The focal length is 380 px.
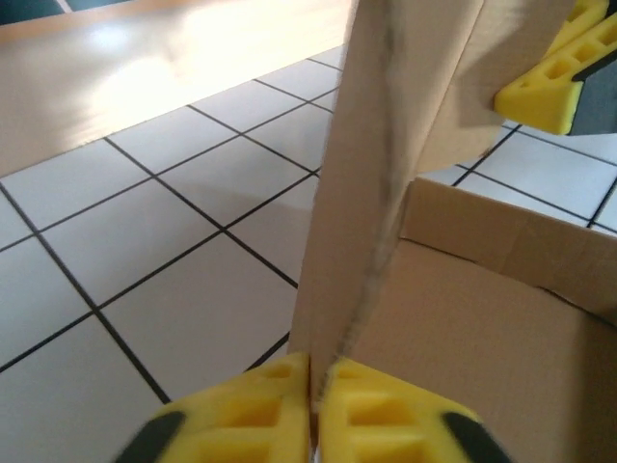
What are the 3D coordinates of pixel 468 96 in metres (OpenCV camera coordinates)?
(0.089, -0.076, 0.210)

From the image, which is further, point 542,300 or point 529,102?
point 542,300

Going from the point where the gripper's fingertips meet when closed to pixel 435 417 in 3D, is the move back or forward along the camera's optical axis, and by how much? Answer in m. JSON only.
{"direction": "back", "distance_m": 0.031}

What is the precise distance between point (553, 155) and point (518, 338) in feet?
0.735

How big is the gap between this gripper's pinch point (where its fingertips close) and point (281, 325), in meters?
0.136

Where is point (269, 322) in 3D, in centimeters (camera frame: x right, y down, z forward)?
(-2.2, 5.3, 22.9)

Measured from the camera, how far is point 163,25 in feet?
1.235

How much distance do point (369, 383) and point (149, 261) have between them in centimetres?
22.7

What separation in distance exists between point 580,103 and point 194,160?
29.4 cm

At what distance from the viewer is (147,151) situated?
14.42 inches

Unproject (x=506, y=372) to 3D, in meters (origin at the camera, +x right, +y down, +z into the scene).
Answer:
(0.108, 0.075, 0.204)

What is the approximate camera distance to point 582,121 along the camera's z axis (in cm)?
19.4

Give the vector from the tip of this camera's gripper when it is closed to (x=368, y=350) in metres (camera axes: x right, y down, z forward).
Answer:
(0.033, 0.031, 0.120)

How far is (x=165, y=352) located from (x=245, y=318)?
1.91 inches

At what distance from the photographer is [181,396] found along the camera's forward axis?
0.648ft

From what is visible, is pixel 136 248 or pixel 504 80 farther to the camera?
pixel 136 248

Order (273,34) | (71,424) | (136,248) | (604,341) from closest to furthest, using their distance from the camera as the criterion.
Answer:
(71,424), (604,341), (136,248), (273,34)

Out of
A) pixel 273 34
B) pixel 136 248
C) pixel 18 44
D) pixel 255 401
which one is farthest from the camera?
pixel 273 34

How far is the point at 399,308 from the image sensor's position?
0.233 m

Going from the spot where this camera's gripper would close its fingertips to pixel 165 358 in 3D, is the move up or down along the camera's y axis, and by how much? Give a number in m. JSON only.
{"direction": "down", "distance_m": 0.036}

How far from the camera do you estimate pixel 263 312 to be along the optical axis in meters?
0.235

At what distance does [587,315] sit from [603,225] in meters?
0.100

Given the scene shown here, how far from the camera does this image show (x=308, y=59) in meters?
0.538

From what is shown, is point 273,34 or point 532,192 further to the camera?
point 273,34

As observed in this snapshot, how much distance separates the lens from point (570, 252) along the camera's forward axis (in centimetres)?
22.1

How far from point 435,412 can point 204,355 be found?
0.570 feet

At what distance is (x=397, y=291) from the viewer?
0.242 metres
